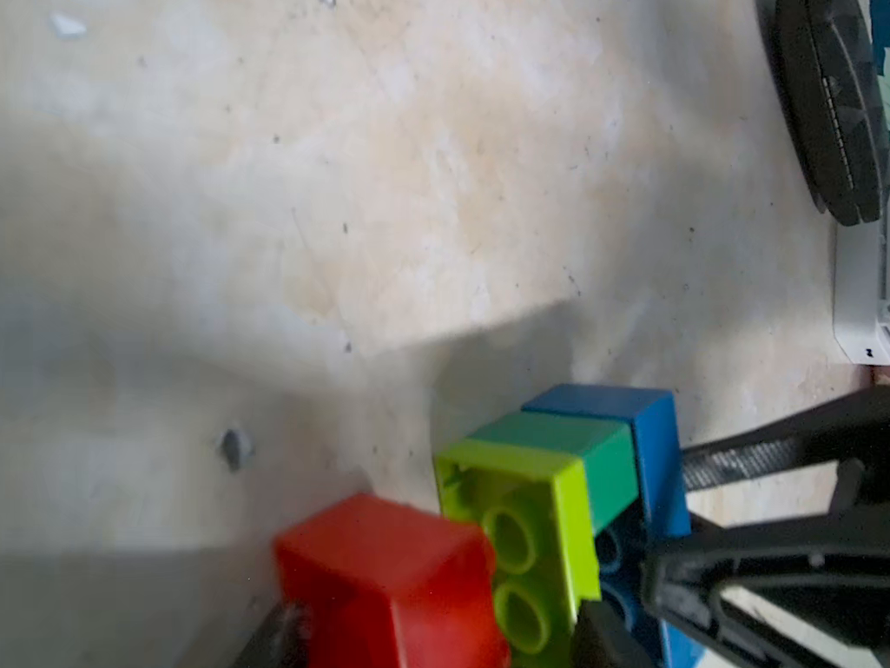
> Suppose the picture is rotated 270 degrees clockwise. Is the blue brick at x=660, y=458 then in the bottom or top half?
Top.
> Seen from the wrist camera, should the robot steer its gripper left or right to retreat from the blue brick at x=660, y=458?
Left.
